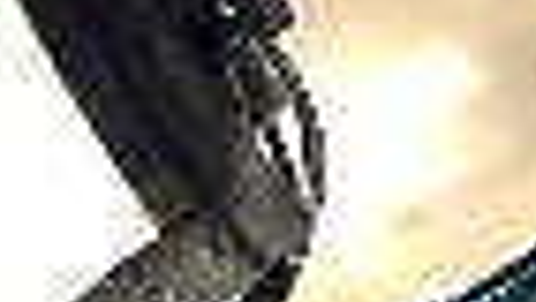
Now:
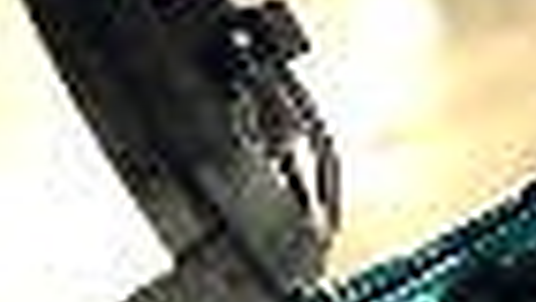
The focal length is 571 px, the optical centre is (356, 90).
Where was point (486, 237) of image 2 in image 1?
[494, 292]
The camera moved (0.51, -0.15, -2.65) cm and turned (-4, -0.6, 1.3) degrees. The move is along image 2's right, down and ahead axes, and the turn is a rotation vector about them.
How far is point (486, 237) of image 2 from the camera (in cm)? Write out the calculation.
Same point in image 1: (494, 292)
Lens distortion: too large to triangulate
Depth ~ 38.5 cm
